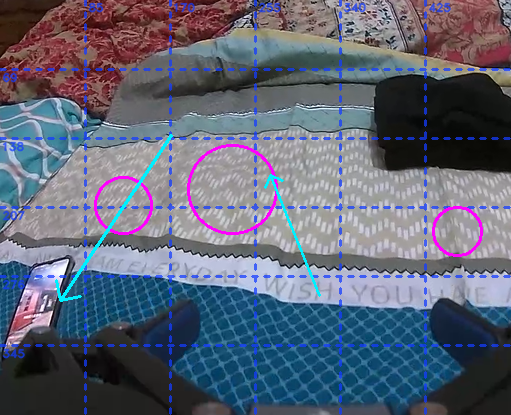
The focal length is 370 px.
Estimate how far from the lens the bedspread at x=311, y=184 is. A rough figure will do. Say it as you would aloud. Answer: Four hundred forty-seven millimetres
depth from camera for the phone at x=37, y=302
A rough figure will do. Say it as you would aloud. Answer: Three hundred sixty-six millimetres
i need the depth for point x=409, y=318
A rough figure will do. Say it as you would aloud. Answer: Two hundred sixty-seven millimetres
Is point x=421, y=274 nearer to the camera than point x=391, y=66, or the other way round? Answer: Point x=421, y=274
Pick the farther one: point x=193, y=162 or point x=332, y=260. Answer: Point x=193, y=162
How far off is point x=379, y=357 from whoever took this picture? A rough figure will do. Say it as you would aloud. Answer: Two hundred forty-six millimetres
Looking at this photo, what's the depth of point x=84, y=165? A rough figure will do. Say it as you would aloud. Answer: Six hundred thirty-eight millimetres
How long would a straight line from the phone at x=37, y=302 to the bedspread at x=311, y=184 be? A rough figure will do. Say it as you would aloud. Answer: Three hundred sixty-four millimetres
